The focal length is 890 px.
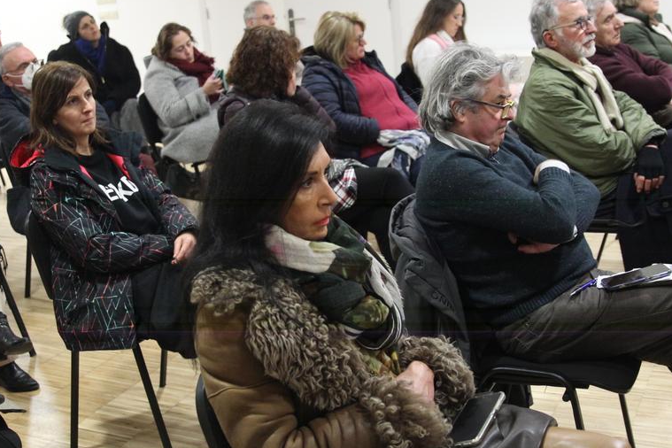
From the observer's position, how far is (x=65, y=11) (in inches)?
339

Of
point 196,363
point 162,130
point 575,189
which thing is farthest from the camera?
point 162,130

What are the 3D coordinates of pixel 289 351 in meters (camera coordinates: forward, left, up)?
(1.41, 0.07, -0.20)

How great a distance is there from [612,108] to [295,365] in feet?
7.27

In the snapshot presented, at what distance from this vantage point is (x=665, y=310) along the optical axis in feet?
6.91

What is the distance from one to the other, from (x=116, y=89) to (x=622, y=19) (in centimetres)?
300

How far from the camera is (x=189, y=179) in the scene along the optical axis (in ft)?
15.1

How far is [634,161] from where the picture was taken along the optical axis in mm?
3155

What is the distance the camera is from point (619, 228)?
10.3ft

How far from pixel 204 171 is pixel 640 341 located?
1140 mm

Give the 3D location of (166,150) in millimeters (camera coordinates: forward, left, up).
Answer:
(4448, 853, 373)

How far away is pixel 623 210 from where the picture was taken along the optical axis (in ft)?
10.3

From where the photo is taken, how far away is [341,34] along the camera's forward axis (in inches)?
159

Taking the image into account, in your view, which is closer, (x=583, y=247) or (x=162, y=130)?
(x=583, y=247)

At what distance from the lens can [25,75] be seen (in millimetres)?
4152

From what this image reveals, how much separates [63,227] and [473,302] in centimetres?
122

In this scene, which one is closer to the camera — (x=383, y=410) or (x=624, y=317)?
(x=383, y=410)

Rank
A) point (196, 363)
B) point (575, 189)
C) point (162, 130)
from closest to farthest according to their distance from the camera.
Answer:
point (196, 363) < point (575, 189) < point (162, 130)

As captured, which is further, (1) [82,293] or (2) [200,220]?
(1) [82,293]

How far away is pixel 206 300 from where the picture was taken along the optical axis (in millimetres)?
1432

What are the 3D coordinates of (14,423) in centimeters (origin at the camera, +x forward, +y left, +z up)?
(306, 112, -70)

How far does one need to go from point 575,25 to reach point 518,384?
59.4 inches

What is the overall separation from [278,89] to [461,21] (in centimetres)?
149
